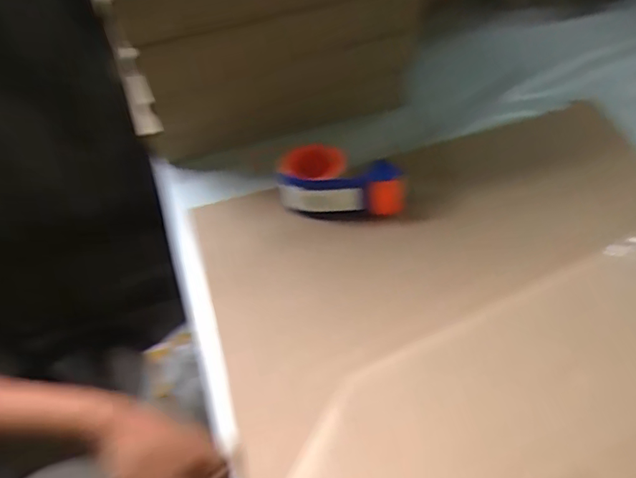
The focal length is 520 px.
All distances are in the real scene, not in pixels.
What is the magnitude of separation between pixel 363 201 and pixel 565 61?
44.3 centimetres

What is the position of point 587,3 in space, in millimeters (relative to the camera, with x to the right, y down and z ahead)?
(498, -434, 927)

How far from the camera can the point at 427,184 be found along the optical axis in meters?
0.669

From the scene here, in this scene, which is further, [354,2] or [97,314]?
[97,314]

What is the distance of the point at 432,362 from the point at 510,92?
52.2cm

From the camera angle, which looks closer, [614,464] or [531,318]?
[614,464]

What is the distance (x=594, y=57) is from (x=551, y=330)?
21.30 inches

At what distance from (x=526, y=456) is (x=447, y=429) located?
0.066m

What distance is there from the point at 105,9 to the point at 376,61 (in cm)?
40.8

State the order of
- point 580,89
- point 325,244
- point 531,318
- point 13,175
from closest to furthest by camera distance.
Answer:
point 531,318 < point 325,244 < point 580,89 < point 13,175

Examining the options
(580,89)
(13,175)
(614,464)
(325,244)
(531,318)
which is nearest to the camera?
(614,464)

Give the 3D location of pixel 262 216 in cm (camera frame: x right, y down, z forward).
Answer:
(-7.1, -2.9, 68.6)

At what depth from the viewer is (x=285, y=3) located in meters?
0.644

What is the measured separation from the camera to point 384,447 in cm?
42.0

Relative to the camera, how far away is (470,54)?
83.0 centimetres

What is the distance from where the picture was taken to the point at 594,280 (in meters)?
0.506

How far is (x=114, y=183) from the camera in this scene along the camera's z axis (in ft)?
4.410

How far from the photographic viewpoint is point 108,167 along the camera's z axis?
130.1 cm

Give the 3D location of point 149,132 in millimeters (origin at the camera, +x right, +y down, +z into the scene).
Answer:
(-223, -142, 711)

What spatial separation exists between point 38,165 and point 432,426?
49.50 inches

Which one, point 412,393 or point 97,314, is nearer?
point 412,393

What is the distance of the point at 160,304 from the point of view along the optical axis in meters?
1.426

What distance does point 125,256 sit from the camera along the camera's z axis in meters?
1.352
